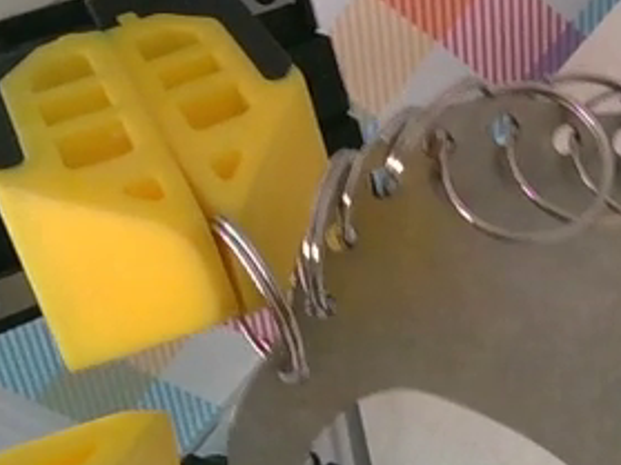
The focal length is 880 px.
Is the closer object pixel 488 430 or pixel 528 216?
pixel 528 216

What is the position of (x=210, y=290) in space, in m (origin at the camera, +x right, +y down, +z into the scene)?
(-0.013, 0.007, 0.120)

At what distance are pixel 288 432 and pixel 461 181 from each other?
0.044 metres

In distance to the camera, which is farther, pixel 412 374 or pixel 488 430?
pixel 488 430

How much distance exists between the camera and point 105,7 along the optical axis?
169 millimetres

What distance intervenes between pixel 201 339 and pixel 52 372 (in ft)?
0.469

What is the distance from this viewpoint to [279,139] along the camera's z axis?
0.430 ft

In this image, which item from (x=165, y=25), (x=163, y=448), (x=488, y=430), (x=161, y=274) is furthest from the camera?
(x=488, y=430)

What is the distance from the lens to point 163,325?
0.126m

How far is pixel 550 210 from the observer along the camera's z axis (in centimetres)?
13.2

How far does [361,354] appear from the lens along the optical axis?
0.424 ft

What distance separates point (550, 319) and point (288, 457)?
1.78 inches

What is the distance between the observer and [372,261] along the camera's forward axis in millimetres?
128

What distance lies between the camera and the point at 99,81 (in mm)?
147

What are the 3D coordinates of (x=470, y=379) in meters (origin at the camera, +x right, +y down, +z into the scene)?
(0.025, 0.022, 0.136)

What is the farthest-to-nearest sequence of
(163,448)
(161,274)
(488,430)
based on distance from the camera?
1. (488,430)
2. (161,274)
3. (163,448)

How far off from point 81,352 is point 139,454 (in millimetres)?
52

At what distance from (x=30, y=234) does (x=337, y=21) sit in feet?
2.083

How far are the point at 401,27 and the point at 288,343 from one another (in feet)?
2.157

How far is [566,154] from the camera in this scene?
0.427ft

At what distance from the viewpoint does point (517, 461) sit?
535mm

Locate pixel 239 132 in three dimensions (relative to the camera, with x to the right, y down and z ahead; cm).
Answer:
(-1.1, -1.5, 13.2)
